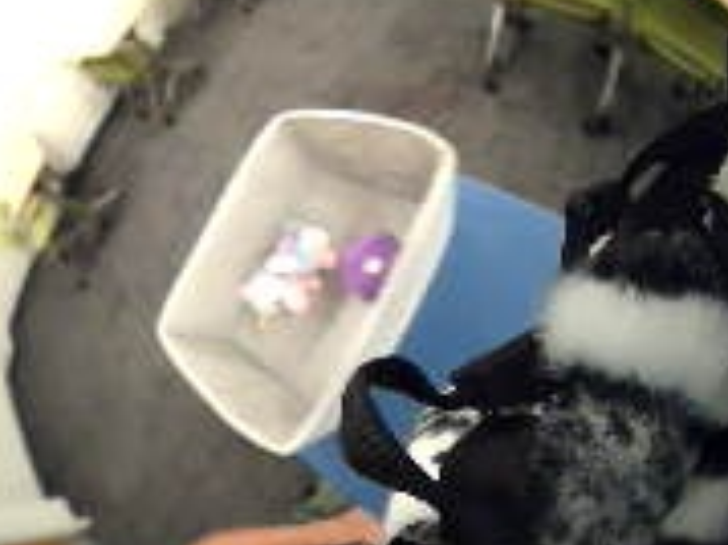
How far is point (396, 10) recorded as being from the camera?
4.938 feet

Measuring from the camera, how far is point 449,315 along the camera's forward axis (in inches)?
17.84

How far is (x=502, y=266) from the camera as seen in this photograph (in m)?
0.452

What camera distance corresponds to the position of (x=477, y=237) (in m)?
0.468

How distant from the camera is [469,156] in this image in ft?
4.108

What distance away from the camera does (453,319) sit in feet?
1.481

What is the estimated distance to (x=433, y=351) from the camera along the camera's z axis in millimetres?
446

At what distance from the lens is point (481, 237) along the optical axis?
1.531 feet
